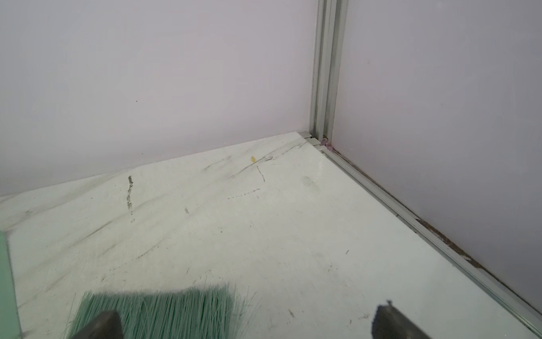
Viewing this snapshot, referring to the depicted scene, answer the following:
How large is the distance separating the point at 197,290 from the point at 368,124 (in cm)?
32.6

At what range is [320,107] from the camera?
1.588 feet

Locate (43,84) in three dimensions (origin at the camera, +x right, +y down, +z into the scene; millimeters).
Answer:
(-291, -101, 313)

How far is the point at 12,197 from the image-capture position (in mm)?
317

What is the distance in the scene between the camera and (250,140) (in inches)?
18.75

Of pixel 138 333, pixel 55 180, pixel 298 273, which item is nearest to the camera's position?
pixel 138 333

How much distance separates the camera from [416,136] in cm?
35.1

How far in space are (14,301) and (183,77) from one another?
30.4cm

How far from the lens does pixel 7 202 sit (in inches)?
12.16

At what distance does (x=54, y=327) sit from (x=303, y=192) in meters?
0.269

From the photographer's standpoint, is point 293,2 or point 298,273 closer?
point 298,273

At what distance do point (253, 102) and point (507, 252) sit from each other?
35.4 centimetres

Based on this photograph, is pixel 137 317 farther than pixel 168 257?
No

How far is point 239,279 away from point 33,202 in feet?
0.939

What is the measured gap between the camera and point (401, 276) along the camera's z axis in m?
0.247

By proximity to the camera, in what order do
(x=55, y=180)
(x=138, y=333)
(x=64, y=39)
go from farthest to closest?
(x=55, y=180) > (x=64, y=39) > (x=138, y=333)

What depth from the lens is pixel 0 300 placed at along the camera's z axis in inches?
8.22

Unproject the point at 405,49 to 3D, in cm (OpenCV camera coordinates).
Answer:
(15.9, -13.4, 34.1)

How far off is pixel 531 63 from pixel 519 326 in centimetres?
19.2

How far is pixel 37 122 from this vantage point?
32.7 cm

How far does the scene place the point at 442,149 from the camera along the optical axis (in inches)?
12.81

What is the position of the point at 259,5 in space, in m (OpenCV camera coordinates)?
(-0.018, -0.220, 0.385)
